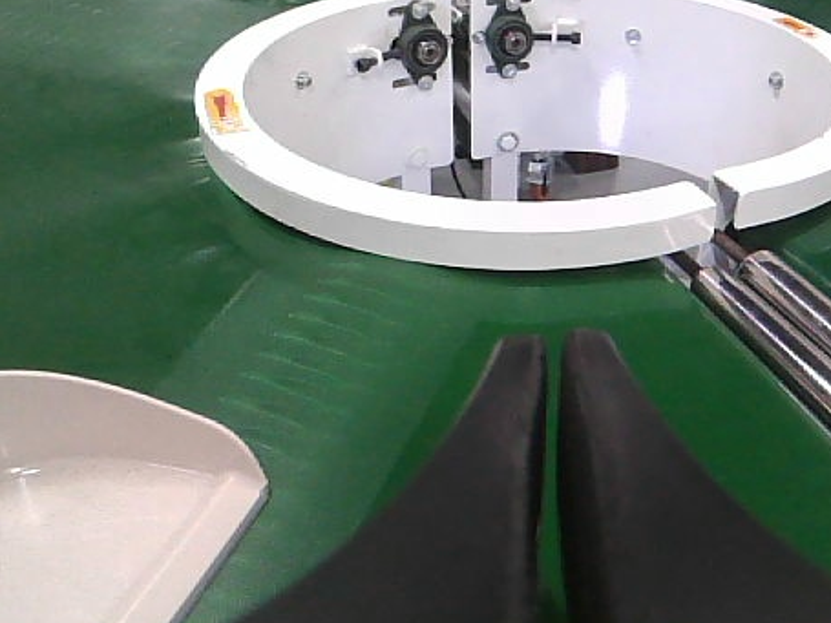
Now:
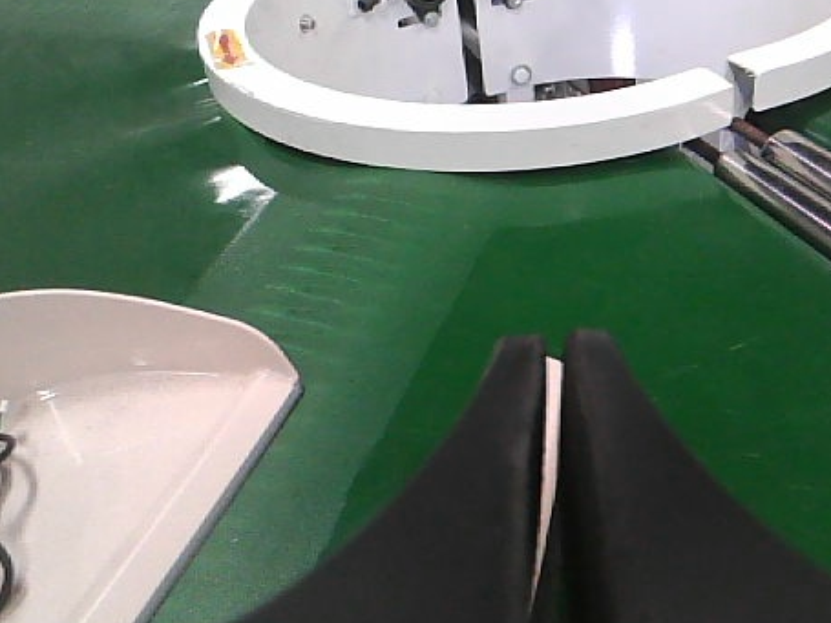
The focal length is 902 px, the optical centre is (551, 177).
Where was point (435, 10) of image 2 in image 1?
[430, 74]
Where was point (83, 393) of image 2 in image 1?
[49, 478]
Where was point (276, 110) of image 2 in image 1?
[267, 184]
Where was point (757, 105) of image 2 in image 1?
[738, 222]
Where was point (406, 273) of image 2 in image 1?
[382, 372]
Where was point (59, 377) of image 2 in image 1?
[27, 457]
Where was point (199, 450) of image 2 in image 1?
[162, 553]
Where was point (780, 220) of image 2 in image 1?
[752, 348]
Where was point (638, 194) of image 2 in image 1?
[616, 307]
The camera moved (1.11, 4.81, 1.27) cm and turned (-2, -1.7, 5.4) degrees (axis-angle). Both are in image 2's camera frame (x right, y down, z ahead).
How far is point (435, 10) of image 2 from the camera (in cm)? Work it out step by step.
Same point in image 1: (430, 74)
Lens distortion: small
With the camera's turn undone = (430, 74) rotated by (2, 1.7, -5.4) degrees = (446, 53)
Shift in y = 53 - 10 = 43 px
Pixels from centre = 53 - 177 = -124 px
Depth = (focal length * move down - pixels from centre * move ahead) / shift = (902 * 4.81 - (-124) * 1.27) / 43 = (4338.62 - (-157.48)) / 43 = 4496.1 / 43 = 104.6 cm
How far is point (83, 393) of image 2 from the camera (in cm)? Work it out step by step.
Same point in image 1: (49, 478)
Lens distortion: small
With the camera's turn undone = (49, 478) rotated by (2, 1.7, -5.4) degrees = (117, 482)
Shift in y = 482 - 393 = 89 px
Pixels from centre = 482 - 177 = 305 px
Depth = (focal length * move down - pixels from centre * move ahead) / shift = (902 * 4.81 - 305 * 1.27) / 89 = (4338.62 - 387.35) / 89 = 3951.27 / 89 = 44.4 cm
